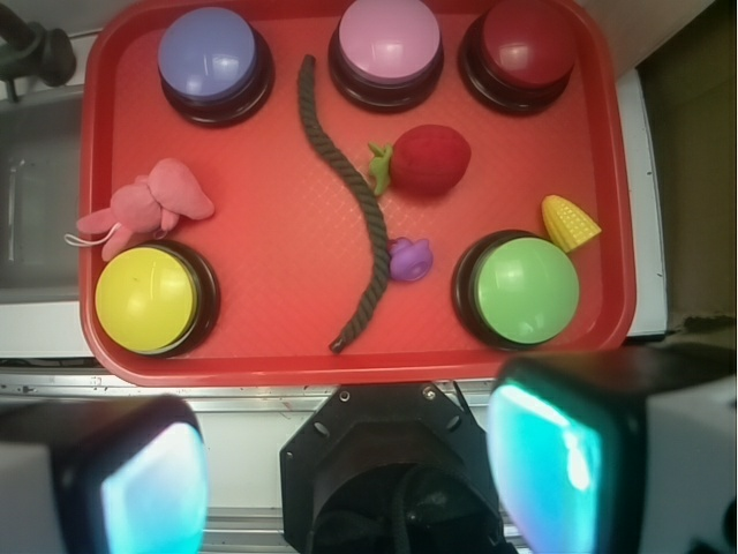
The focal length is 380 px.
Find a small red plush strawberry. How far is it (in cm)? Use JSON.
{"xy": [429, 159], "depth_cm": 24.4}
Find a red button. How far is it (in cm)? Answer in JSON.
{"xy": [528, 44], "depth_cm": 25.6}
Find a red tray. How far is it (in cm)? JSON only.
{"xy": [277, 231], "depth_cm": 28.5}
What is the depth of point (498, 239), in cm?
26.2
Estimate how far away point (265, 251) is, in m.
0.285
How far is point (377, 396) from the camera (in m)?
0.270
